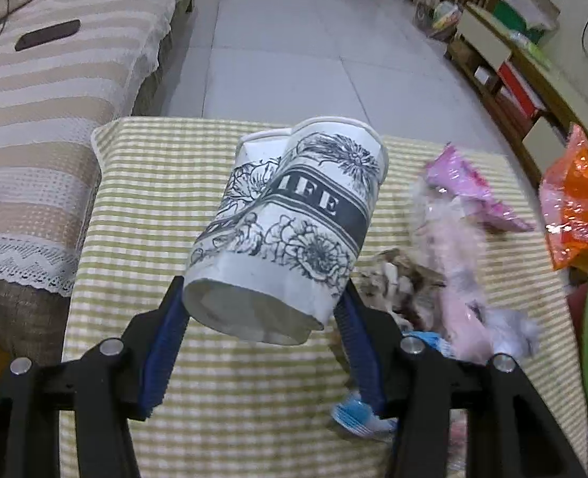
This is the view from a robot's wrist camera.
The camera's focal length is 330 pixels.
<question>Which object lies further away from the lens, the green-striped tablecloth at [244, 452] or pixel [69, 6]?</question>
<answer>Pixel [69, 6] is farther.</answer>
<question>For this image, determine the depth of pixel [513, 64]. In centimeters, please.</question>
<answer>Looks like 113.1 cm.</answer>
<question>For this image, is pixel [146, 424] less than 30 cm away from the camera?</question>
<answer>yep</answer>
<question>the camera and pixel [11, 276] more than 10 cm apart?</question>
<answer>yep</answer>
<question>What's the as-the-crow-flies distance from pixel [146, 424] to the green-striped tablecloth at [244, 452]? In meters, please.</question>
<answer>About 0.068 m, straight-line.</answer>
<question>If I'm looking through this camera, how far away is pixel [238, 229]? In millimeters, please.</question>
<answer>Pixel [238, 229] sits about 100 mm away.</answer>
